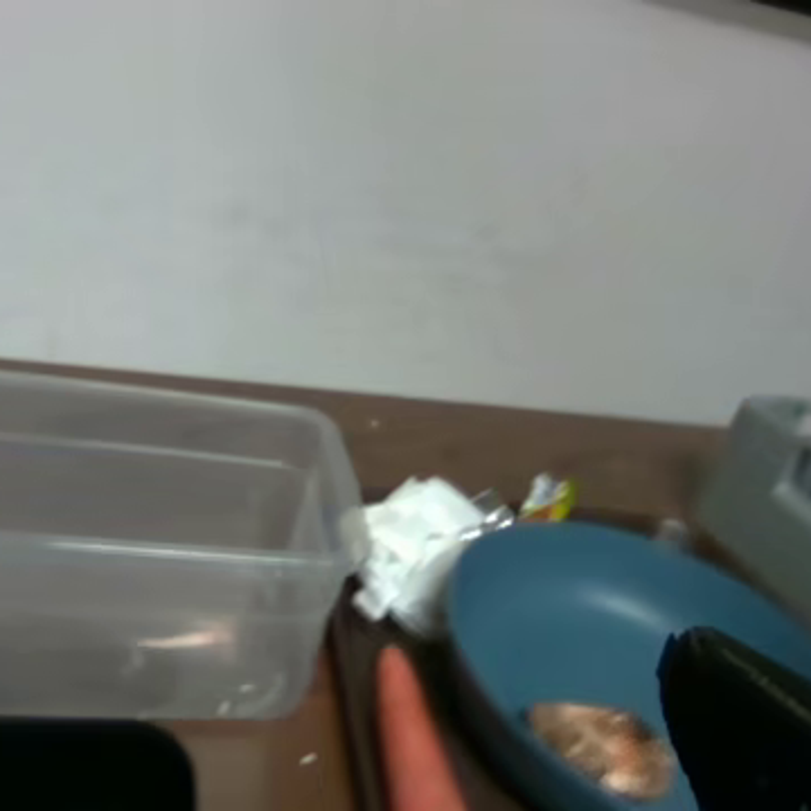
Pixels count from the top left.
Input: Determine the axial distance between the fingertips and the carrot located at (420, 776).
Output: Still 4.8 in.
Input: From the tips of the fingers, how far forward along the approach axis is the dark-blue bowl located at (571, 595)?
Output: 10.2 in more.
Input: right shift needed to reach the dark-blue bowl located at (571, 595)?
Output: yes
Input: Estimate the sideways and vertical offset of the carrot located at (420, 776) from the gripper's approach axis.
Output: Go 1.5 in right and 7.2 in down.
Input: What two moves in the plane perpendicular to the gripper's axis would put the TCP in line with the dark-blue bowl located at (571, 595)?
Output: It's 5.6 in right and 8.3 in down.
